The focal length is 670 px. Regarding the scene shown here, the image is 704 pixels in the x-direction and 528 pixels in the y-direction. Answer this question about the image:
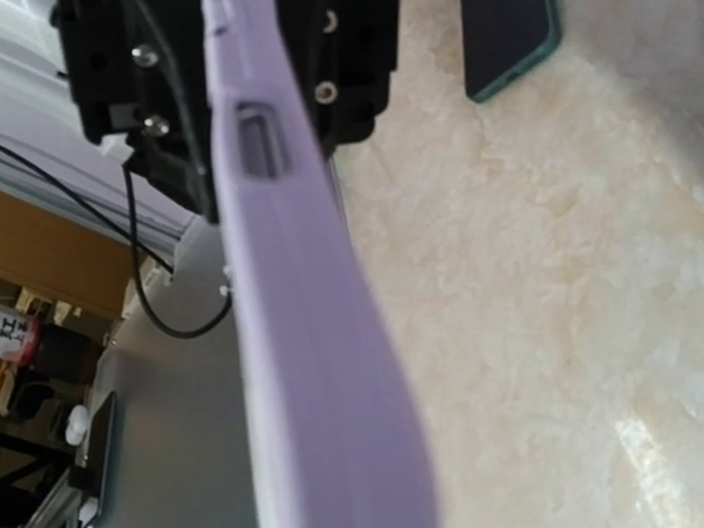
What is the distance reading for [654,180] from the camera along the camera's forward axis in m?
0.271

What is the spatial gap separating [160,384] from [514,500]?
49.1 centimetres

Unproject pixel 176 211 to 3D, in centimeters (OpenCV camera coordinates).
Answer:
(-21.3, -6.4, 80.2)

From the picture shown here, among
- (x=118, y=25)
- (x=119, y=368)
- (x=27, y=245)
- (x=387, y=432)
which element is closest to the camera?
(x=387, y=432)

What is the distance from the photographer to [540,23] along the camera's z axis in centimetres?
36.4

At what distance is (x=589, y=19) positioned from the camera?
34.3 cm

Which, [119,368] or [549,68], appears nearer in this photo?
[549,68]

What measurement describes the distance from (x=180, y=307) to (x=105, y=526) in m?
0.249

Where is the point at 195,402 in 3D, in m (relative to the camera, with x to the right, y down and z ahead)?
(-0.138, 0.123, 0.582)

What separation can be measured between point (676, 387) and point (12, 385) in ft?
11.359

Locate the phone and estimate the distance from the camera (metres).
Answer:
[511, 15], 0.391 metres

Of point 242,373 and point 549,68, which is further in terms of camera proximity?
point 242,373

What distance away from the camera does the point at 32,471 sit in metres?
3.402

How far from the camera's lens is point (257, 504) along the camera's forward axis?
42.9 centimetres

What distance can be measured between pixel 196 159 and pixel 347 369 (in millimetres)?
88

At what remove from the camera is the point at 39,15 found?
0.291m

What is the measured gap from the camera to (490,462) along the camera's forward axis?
0.947 feet

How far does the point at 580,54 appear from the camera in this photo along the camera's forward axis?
340 millimetres
